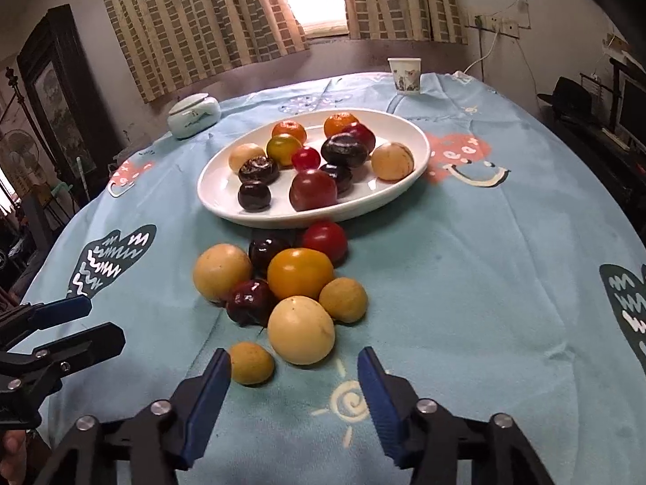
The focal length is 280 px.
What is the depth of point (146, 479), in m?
0.046
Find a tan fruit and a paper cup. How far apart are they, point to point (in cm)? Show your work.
Tan fruit: at (344, 299), depth ≈ 15.5 cm
Paper cup: at (406, 70), depth ≈ 39.3 cm
Gap across the image ≈ 47.6 cm
Depth gap = 39.3 − 15.5 = 23.8 cm
Total distance = √(gap across the image² + depth gap²) = √(47.6² + 23.8²) = 53.2 cm
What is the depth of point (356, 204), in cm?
18.5
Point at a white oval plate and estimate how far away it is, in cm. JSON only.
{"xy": [217, 188], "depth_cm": 29.2}
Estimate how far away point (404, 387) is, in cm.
8.6
